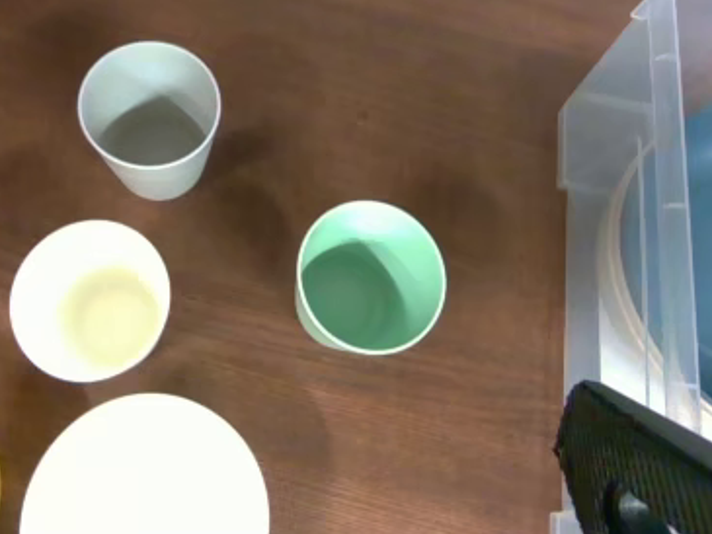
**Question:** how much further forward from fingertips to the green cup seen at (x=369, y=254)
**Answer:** 26.1 centimetres

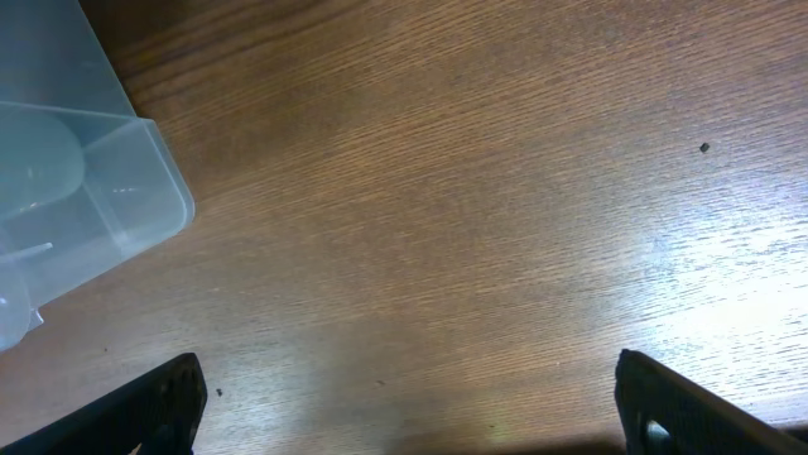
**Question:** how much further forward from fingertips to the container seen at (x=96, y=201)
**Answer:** 19.9 centimetres

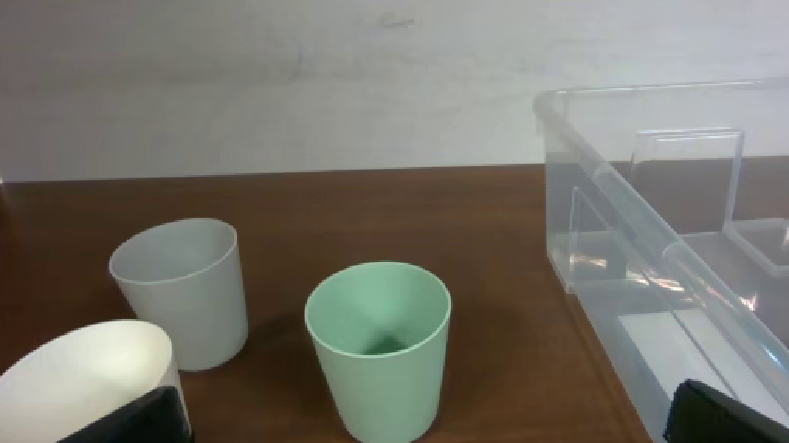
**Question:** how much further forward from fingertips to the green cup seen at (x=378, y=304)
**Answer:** 18.4 centimetres

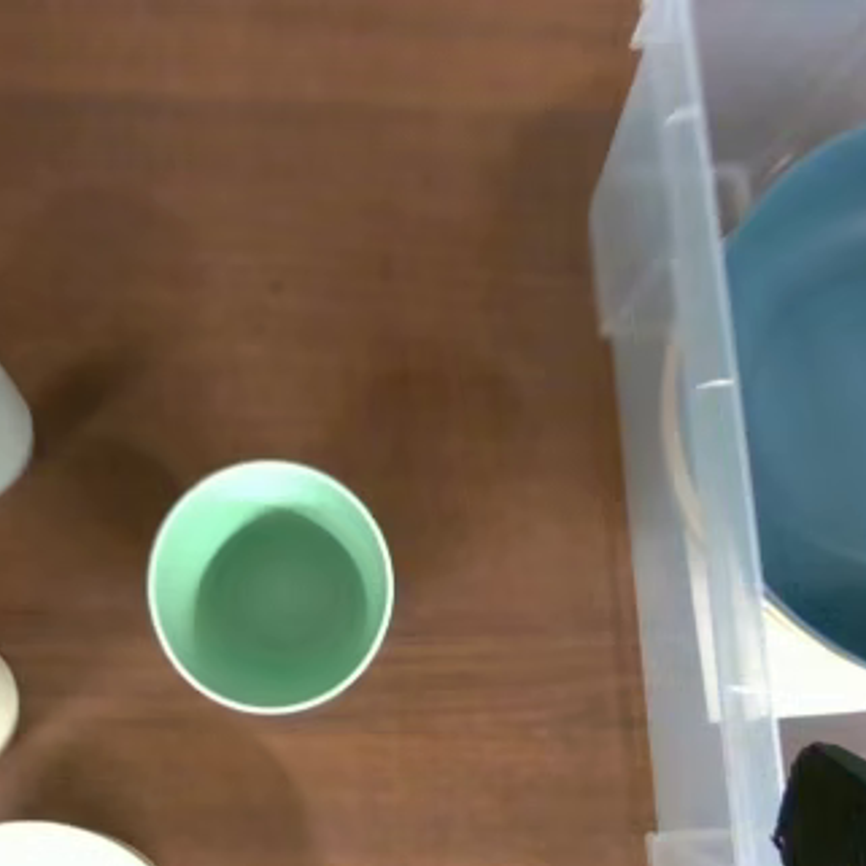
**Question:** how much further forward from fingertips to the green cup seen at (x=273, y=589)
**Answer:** 22.7 centimetres

